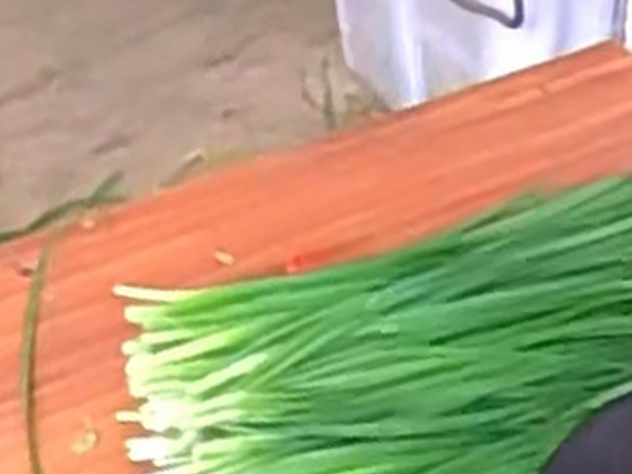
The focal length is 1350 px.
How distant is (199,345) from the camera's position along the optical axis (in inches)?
25.82

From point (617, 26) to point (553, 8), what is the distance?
2.77 inches

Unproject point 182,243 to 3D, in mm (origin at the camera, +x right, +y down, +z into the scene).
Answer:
(-78, 4, 802)

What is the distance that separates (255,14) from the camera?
1.604m

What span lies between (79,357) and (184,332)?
9.3 centimetres

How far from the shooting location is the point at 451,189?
2.778 feet

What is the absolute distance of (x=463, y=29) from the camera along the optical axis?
1178 mm

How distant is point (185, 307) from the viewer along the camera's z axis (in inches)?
26.50

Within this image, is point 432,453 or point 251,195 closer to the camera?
point 432,453

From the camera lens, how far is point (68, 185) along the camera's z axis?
1.391m

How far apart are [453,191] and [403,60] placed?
1.643 ft

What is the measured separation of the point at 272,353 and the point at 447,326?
8.6cm

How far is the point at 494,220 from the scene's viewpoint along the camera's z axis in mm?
779

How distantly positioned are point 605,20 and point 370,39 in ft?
0.991

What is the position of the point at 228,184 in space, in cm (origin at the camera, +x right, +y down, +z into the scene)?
(-5.3, -3.3, 84.4)

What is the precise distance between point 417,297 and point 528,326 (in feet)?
0.187

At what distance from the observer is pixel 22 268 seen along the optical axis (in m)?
0.807

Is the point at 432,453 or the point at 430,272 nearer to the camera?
the point at 432,453

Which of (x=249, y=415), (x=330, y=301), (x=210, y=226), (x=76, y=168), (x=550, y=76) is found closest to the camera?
(x=249, y=415)

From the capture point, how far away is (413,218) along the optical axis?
2.735 feet

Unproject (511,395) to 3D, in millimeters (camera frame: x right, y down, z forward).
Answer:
(95, 77, 649)

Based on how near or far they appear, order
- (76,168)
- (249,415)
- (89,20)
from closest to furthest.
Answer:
1. (249,415)
2. (76,168)
3. (89,20)
